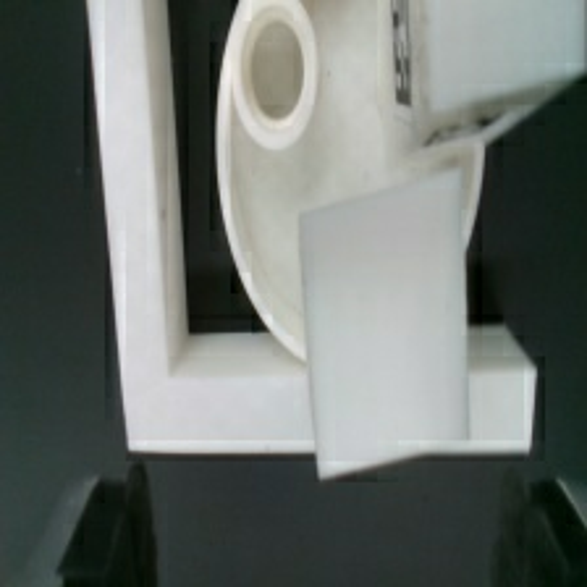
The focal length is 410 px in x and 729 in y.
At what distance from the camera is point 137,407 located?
179mm

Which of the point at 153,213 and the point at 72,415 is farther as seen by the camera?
the point at 72,415

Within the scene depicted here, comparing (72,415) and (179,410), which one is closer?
(179,410)

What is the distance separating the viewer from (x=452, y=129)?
0.122 m

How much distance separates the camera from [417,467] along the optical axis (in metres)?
0.212

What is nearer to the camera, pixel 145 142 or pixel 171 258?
pixel 145 142

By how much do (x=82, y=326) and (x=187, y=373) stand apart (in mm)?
65

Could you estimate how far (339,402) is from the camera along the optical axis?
10.3cm

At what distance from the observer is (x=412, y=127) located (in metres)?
0.119

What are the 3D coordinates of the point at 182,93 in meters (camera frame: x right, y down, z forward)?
(-0.052, -0.049, 0.186)

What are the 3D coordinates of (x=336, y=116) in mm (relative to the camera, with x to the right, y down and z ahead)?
(17, -42, 180)

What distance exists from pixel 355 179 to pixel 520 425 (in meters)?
0.090

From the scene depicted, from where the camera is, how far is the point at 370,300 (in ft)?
0.331

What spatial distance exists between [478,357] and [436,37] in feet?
0.348

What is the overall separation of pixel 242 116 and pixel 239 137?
1.7 centimetres

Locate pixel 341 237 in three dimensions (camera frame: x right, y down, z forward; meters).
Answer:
(0.010, -0.007, 0.097)

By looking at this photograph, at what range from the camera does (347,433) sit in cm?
10.4

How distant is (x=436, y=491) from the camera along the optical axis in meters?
0.214

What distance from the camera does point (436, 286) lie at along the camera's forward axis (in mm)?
101

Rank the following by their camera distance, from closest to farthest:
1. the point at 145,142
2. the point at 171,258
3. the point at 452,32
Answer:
the point at 452,32 → the point at 145,142 → the point at 171,258

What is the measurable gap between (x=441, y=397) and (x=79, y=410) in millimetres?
184

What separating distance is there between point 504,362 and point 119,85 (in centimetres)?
16.6

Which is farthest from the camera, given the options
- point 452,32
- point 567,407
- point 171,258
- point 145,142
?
point 567,407
